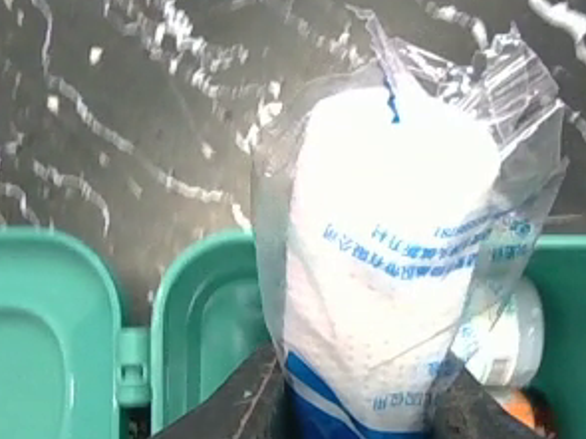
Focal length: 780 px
Q1. Pixel (x=511, y=402) is less than 20 centimeters from camera, true? Answer yes or no.
A1. no

Q2. How far away from the viewer does pixel (x=100, y=207) sit (centimeters)?
A2. 32.9 centimeters

Q3. How far is pixel (x=126, y=100) away from pixel (x=549, y=396) (centimeters)?
A3. 21.1 centimeters

Q4. Depth of pixel (x=511, y=28) from the viewer (centimeters)?
A4. 35.2 centimeters

Q5. how much deeper in the frame is pixel (x=126, y=100) than pixel (x=38, y=257)
In centimeters, please.
A5. 11.5 centimeters

